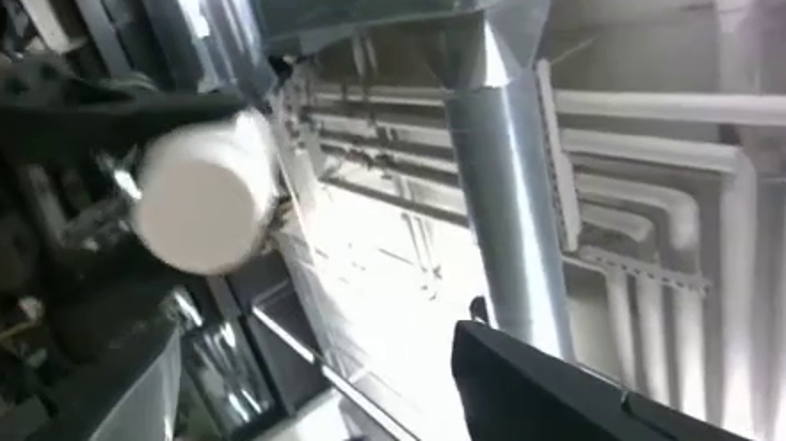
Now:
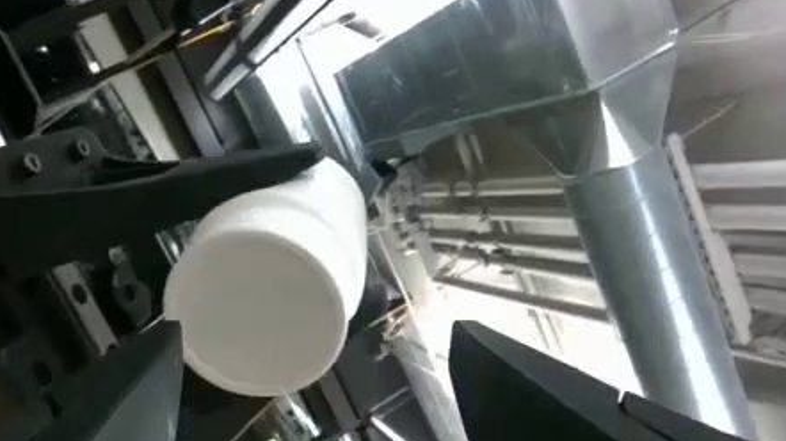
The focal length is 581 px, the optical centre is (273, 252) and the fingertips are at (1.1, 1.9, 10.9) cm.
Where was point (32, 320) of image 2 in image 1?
[9, 202]
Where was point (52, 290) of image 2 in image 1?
[20, 180]
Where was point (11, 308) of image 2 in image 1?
out of view
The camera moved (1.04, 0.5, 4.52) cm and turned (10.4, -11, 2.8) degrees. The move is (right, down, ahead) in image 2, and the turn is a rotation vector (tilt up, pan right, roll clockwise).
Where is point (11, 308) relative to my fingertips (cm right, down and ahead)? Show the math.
In image 1: out of view, so can't triangulate
Depth by eye ≈ 14.2 cm
Right of the camera = (x - centre x) × depth / focal length = (11 - 273) × 14.2 / 581 = -6.4 cm
Down from the camera = (y - centre y) × depth / focal length = (308 - 252) × 14.2 / 581 = 1.4 cm
From the fingertips = (right, down, depth) - fingertips = (-6.4, 1.4, 14.2) - (1.1, 1.9, 10.9) = (-7.5, -0.5, 3.3) cm
Between the fingers? no
